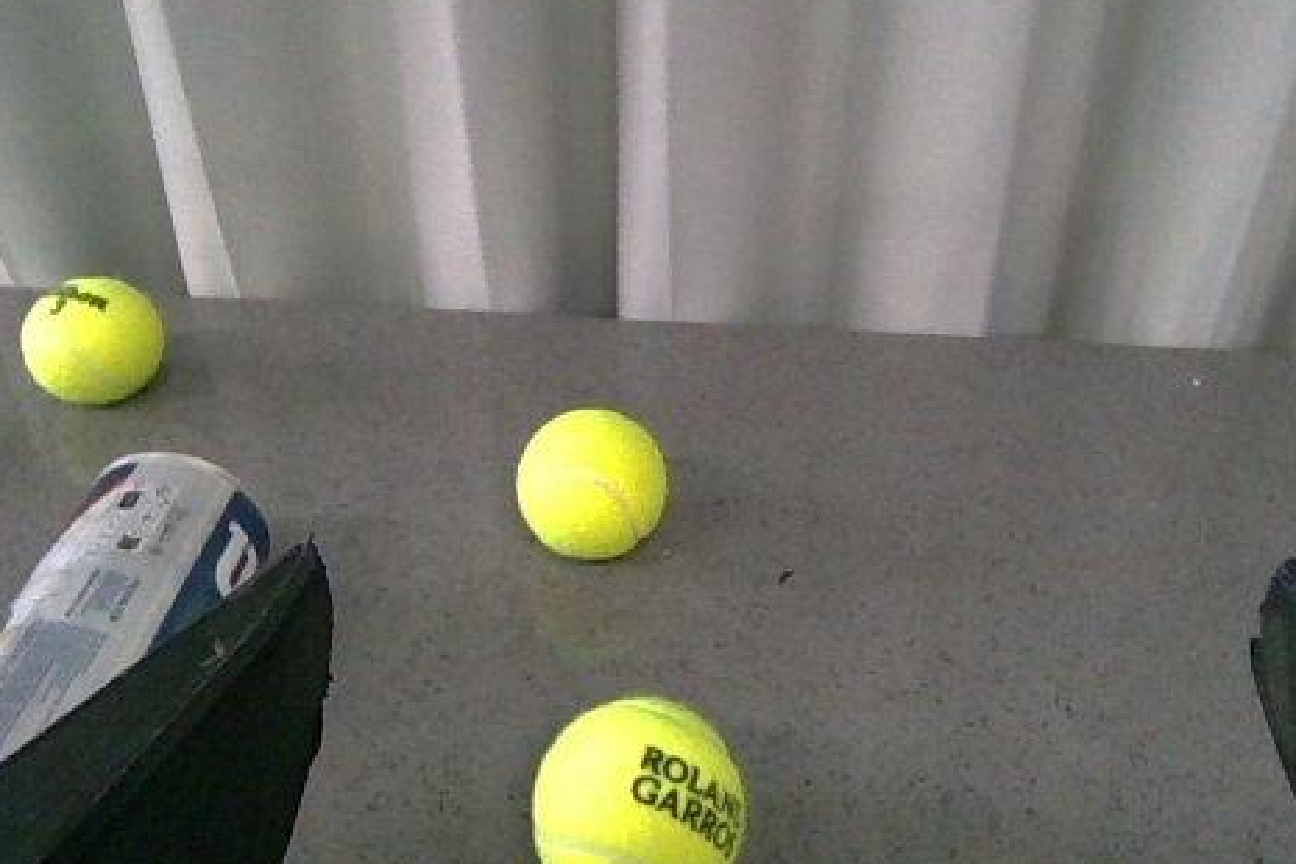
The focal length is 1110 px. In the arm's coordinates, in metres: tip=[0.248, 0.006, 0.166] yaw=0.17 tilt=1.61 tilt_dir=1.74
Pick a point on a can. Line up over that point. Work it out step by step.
Can: pixel (57, 642)
Going straight down, the gripper lands: below the picture
Offset right in the picture ≈ -0.206 m
Offset up in the picture ≈ 0.179 m
Picture right, in the arm's axes = (cos(yaw), sin(yaw)) = (cos(0.17), sin(0.17)) = (0.986, 0.169)
Picture up, in the arm's axes = (-sin(yaw), cos(yaw)) = (-0.169, 0.986)
Move = offset right × picture right + offset up × picture up = -0.206 × (0.986, 0.169) + 0.179 × (-0.169, 0.986) = (-0.233, 0.142) m
Goal = tip + move = (0.248, 0.006) + (-0.233, 0.142) = (0.015, 0.148) m
Length of the move = √((-0.233)² + 0.142²) = 0.273 m
Lined up before the move (within 0.02 m)? 0.273 ≥ 0.02, so no
